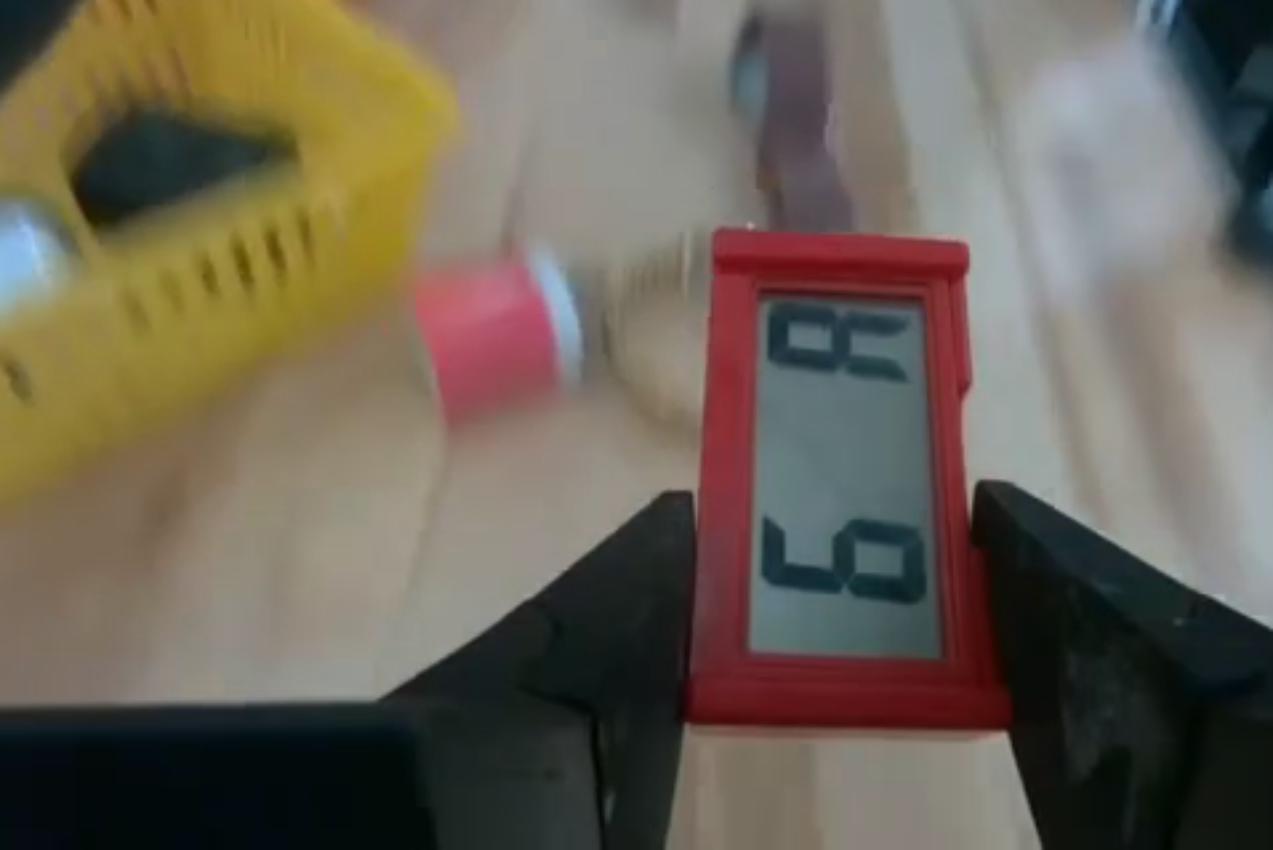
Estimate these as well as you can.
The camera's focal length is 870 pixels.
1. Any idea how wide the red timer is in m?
0.031 m.
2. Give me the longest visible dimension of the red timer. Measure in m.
0.061 m.
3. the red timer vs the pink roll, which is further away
The pink roll.
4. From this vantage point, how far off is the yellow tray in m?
0.149 m.
